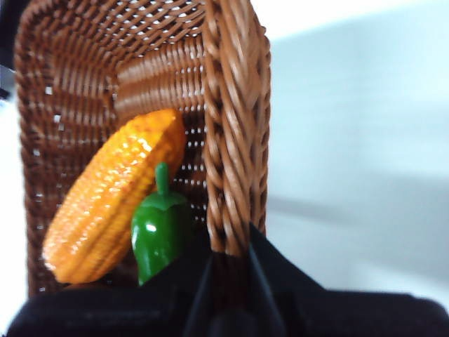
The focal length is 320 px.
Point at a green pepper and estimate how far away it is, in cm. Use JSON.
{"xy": [160, 228], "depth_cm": 15.3}
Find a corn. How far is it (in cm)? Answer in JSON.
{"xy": [112, 201], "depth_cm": 16.8}
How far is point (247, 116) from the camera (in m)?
0.11
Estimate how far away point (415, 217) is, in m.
0.22
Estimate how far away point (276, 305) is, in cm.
7.1
